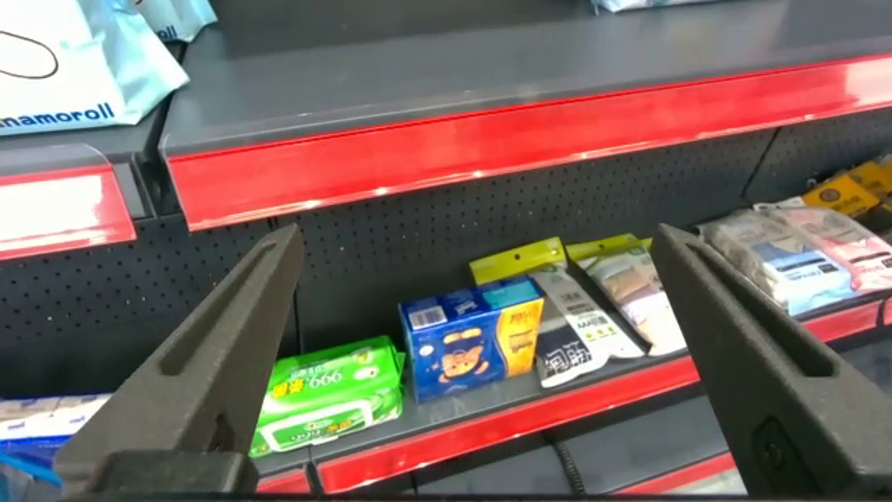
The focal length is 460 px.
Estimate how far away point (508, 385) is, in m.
0.592
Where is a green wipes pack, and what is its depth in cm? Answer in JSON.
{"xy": [332, 396], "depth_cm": 48.5}
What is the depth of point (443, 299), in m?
0.524
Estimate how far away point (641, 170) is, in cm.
73.7
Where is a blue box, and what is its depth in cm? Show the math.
Pixel: (471, 326)
Endpoints: (409, 353), (538, 323)
Apparent span = sqrt((538 - 409)^2 + (353 - 323)^2) = 132 px
Physical span ≈ 15.5 cm
Distance from the camera = focal length * physical span / apparent span = 460 * 15.5 / 132 = 54.0 cm
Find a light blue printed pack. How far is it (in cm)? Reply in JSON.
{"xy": [91, 70], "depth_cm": 23.7}
